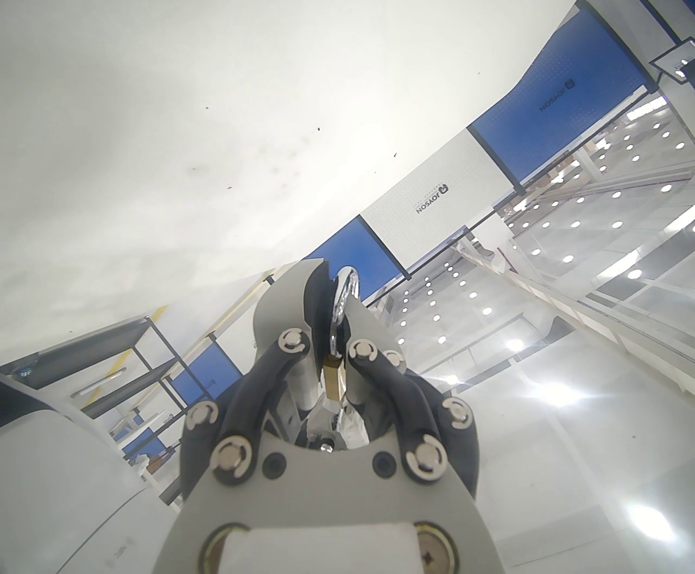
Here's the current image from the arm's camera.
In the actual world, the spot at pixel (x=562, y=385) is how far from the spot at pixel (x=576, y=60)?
478 cm.
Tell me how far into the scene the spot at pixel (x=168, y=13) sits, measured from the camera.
7 cm.
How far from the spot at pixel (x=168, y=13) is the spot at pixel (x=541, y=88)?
352 cm.
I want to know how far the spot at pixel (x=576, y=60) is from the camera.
213 cm.
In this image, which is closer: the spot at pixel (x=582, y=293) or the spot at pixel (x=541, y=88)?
The spot at pixel (x=541, y=88).
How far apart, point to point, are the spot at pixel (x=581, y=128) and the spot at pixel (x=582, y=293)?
332 cm.
